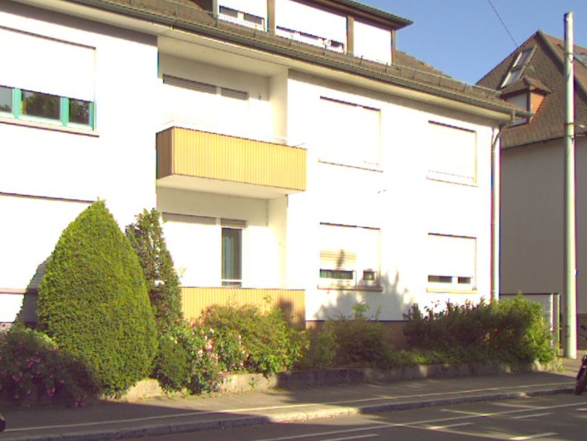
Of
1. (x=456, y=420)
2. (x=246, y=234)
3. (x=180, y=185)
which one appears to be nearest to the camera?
(x=456, y=420)

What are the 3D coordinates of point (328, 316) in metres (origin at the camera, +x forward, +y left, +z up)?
(17.09, -0.78, -2.15)

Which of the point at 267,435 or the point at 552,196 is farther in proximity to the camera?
the point at 552,196

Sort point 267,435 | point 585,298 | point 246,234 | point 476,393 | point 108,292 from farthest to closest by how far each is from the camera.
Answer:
point 585,298 > point 246,234 > point 476,393 > point 108,292 > point 267,435

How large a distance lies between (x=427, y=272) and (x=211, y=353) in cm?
1004

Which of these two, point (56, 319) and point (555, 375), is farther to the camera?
point (555, 375)

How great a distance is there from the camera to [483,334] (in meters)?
19.9

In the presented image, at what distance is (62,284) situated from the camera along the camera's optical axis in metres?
11.4

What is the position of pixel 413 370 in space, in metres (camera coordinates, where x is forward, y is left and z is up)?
(16.94, -2.69, -3.31)

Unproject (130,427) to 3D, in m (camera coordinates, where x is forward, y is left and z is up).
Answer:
(9.15, 2.16, -2.63)

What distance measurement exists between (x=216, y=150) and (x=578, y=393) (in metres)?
8.35

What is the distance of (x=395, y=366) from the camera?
16.5 meters

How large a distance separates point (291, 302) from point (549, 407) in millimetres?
5872

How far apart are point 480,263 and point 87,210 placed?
1353 centimetres

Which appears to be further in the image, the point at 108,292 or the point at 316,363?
the point at 316,363

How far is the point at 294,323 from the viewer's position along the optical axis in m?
14.6

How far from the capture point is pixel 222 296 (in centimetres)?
1500

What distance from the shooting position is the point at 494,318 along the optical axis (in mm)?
19219

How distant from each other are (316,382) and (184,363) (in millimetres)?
3316

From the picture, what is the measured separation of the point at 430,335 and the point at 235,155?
666 centimetres

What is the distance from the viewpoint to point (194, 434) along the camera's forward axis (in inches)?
359

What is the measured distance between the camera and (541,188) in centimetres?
2904

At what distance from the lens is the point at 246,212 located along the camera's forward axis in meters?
17.5
